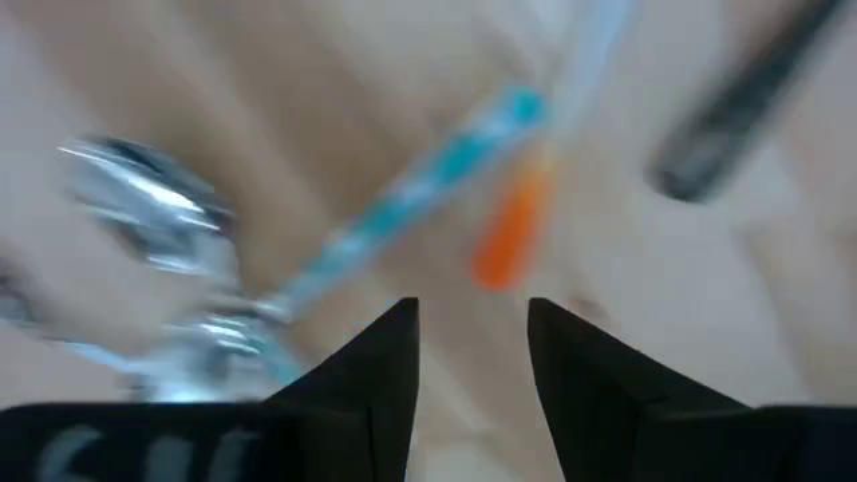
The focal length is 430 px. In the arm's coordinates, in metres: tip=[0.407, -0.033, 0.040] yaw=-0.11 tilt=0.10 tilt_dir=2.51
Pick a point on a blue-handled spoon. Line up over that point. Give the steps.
Blue-handled spoon: at (442, 188)
Where the gripper would land: (474, 262)
Error right in the picture: about -0.011 m
Error up in the picture: about 0.026 m
Picture right, in the arm's axes = (cos(yaw), sin(yaw)) = (cos(-0.11), sin(-0.11)) = (0.994, -0.110)
Picture up, in the arm's axes = (-sin(yaw), cos(yaw)) = (0.110, 0.994)
Move = error right * picture right + error up * picture up = -0.011 * (0.994, -0.110) + 0.026 * (0.110, 0.994) = (-0.008, 0.027) m
New position = tip + move = (0.407, -0.033) + (-0.008, 0.027) = (0.399, -0.006) m
Distance to move = sqrt((-0.008)^2 + 0.027^2) = 0.028 m
Lined up to begin with (within 0.02 m)? 0.028 >= 0.02, so no
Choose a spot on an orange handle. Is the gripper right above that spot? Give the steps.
Orange handle: at (508, 241)
Where the gripper would land: (474, 262)
Error right in the picture: about 0.011 m
Error up in the picture: about 0.007 m
Picture right, in the arm's axes = (cos(yaw), sin(yaw)) = (cos(-0.11), sin(-0.11)) = (0.994, -0.110)
Picture up, in the arm's axes = (-sin(yaw), cos(yaw)) = (0.110, 0.994)
Move = error right * picture right + error up * picture up = 0.011 * (0.994, -0.110) + 0.007 * (0.110, 0.994) = (0.012, 0.006) m
New position = tip + move = (0.407, -0.033) + (0.012, 0.006) = (0.419, -0.027) m
Distance to move = sqrt(0.012^2 + 0.006^2) = 0.013 m
Lined up (within 0.02 m)? 0.013 < 0.02, so yes
